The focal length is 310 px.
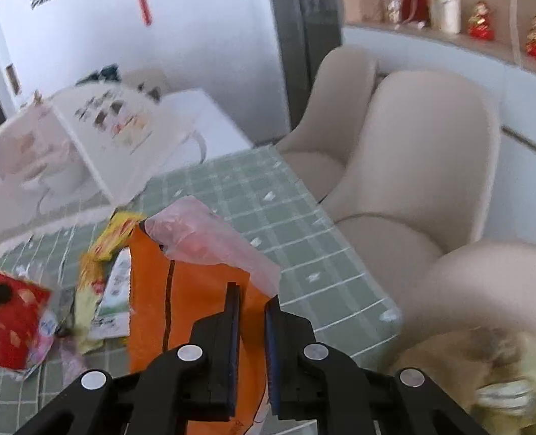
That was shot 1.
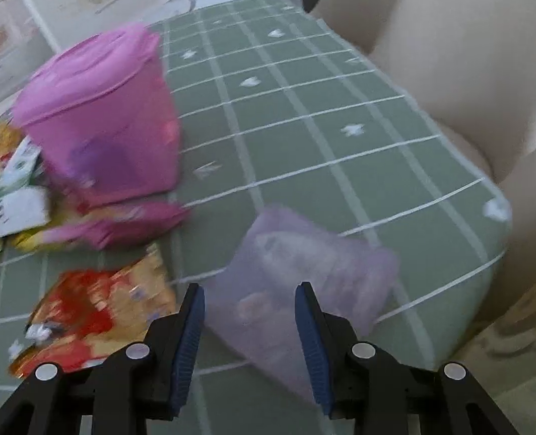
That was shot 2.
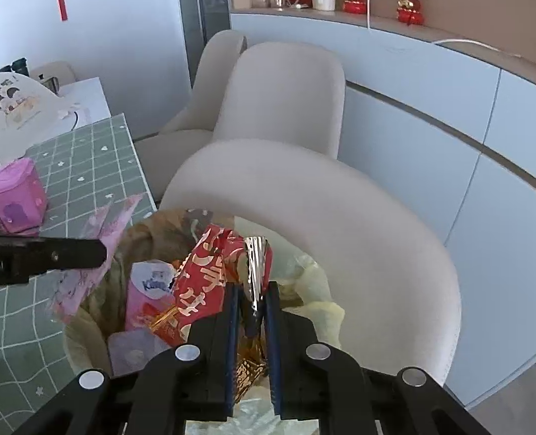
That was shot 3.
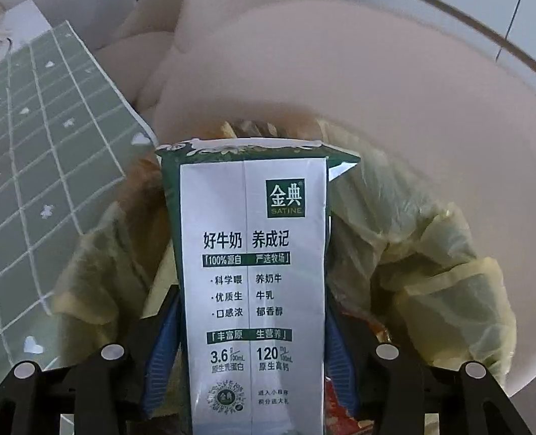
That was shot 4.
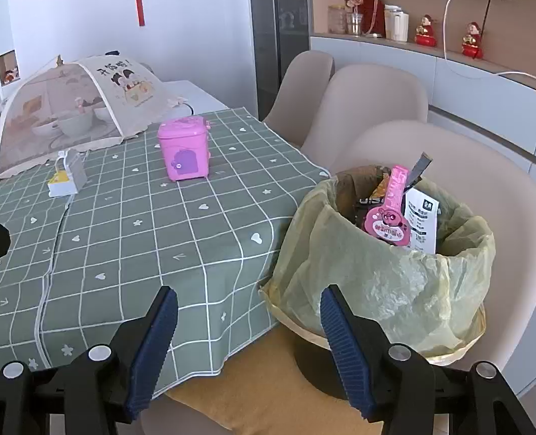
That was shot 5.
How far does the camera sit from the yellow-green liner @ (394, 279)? 260 millimetres
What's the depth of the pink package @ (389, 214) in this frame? 309 millimetres
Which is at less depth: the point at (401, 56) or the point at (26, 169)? the point at (26, 169)
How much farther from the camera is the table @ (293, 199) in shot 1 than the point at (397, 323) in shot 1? 204 millimetres
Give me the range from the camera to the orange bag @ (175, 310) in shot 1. 130 millimetres
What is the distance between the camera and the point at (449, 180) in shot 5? 378 millimetres
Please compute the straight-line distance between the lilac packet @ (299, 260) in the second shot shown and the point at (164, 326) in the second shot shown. 78 millimetres
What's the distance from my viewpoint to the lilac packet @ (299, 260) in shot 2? 150 millimetres
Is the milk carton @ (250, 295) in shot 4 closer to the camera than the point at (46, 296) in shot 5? yes
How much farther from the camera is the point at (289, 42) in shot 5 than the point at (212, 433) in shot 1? 1557 millimetres
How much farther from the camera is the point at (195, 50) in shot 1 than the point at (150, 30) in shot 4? 807 millimetres
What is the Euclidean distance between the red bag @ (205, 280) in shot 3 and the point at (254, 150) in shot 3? 194 millimetres
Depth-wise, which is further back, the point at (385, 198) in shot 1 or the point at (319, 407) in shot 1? the point at (385, 198) in shot 1
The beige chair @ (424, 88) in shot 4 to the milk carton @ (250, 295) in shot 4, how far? 143 millimetres
